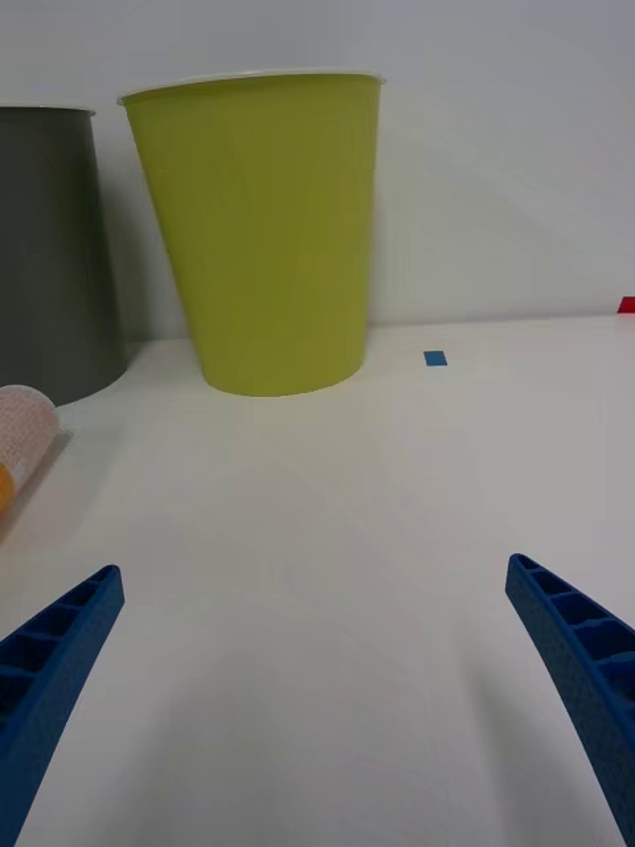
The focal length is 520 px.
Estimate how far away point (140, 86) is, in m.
0.478
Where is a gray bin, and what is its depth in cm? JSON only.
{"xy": [50, 253], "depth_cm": 40.5}
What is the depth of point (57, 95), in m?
0.481
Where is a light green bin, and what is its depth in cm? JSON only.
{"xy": [265, 232], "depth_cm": 37.1}
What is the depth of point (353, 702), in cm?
19.9
